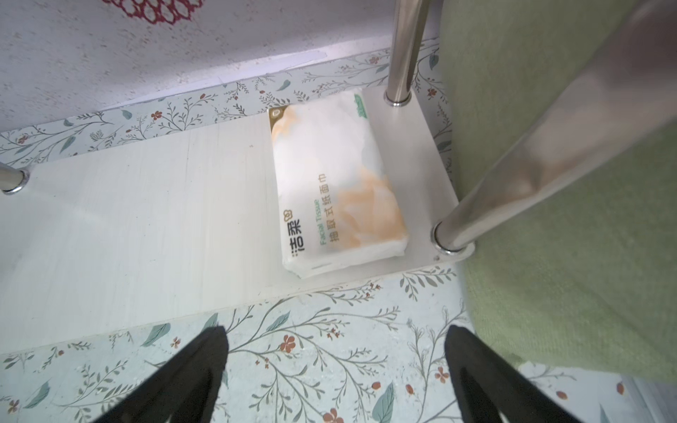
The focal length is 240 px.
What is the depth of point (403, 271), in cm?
20.5
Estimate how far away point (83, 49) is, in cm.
36.6
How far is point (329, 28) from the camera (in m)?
0.401
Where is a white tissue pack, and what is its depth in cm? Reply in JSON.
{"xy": [342, 224], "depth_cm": 16.0}
